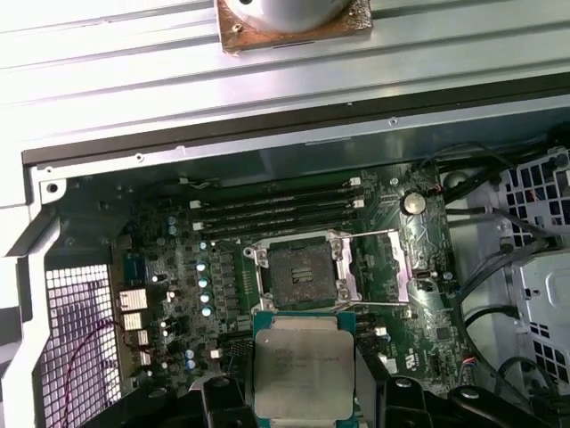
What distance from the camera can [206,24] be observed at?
36.7 cm

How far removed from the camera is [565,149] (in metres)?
0.26

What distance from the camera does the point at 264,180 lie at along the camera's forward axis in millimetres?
333

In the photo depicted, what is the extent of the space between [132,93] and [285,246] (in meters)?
0.23

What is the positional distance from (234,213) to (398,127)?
0.19m

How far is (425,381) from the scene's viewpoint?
0.32m

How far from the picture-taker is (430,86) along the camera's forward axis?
357mm

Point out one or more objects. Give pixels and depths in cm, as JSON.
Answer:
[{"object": "cpu cover", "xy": [378, 262], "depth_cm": 33.0}]

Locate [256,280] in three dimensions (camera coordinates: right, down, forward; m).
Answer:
(-0.024, 0.058, 0.330)

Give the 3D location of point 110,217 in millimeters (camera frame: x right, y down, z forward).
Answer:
(-130, 0, 265)

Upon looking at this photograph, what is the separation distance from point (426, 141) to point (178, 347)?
0.900 ft

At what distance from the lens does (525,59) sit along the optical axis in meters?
0.35

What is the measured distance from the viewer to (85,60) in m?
0.37

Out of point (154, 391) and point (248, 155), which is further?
point (248, 155)

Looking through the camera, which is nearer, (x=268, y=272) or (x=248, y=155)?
(x=248, y=155)

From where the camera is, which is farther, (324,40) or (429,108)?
(324,40)

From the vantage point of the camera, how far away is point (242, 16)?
13.79 inches

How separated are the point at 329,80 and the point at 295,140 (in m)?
0.20
